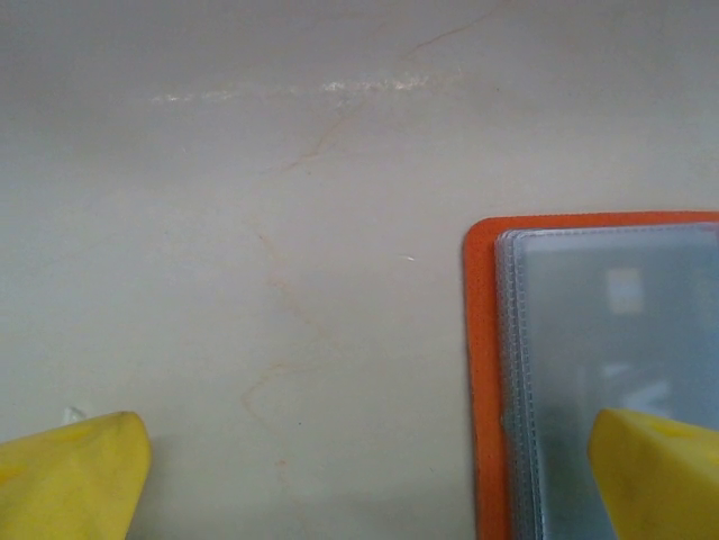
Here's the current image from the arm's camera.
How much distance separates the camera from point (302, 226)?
About 111mm

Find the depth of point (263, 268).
About 110mm

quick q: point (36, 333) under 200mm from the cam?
Yep

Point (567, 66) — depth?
About 122mm

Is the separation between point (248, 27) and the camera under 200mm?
Yep

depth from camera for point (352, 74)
About 116mm

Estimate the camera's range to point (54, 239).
About 106mm

